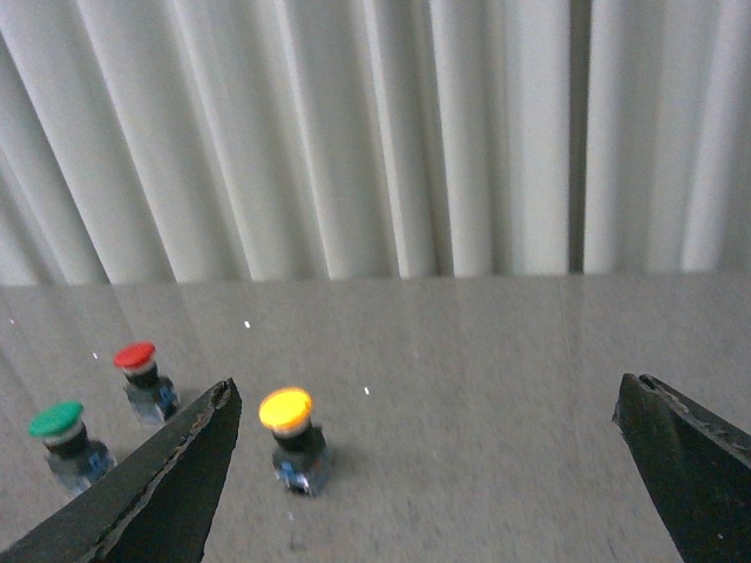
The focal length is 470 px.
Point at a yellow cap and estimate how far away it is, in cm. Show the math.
Position in the image: (285, 409)
Edge pixels: (264, 424), (307, 393)
Apparent size = √((307 − 264)² + (424 − 393)²) = 53 px
True size ≈ 3.7 cm
Distance = focal length × true size ÷ apparent size = 470 × 3.7 ÷ 53 = 32.8 cm
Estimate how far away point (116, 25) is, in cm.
61.5
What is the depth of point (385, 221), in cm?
72.2
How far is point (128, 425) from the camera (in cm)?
46.6
